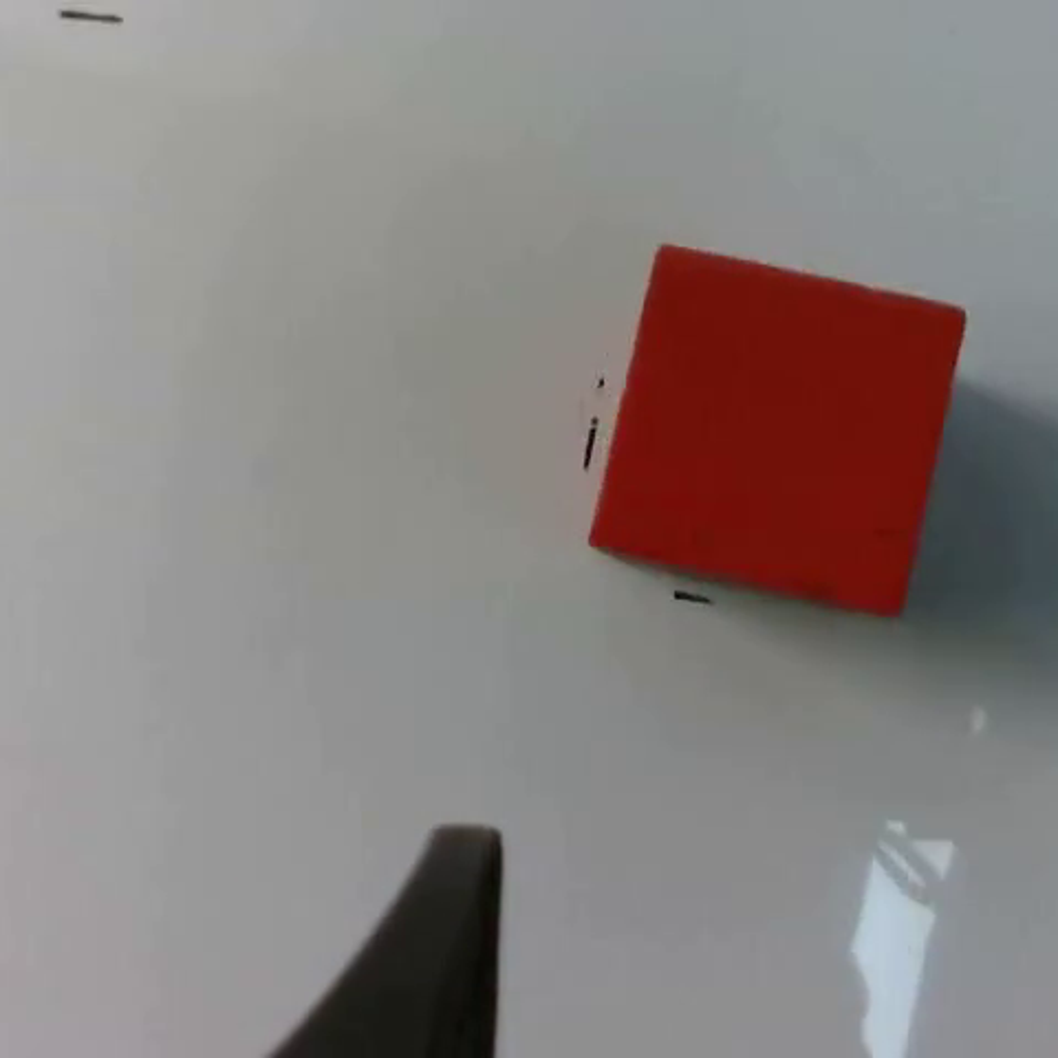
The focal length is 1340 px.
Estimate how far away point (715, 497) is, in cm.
20.5
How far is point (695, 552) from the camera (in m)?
0.20
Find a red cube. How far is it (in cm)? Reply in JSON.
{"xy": [783, 408], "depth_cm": 20.4}
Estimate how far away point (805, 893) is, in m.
0.25
